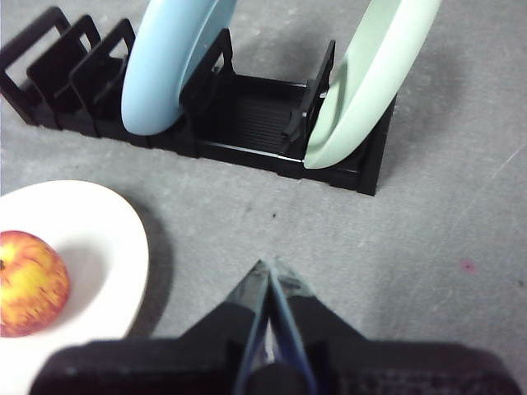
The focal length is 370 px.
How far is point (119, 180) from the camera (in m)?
0.377
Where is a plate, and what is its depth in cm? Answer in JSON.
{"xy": [88, 224], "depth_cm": 33.1}
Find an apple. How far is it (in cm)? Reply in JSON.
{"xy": [34, 273], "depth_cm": 25.4}
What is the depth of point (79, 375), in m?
0.052
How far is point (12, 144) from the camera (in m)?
0.422
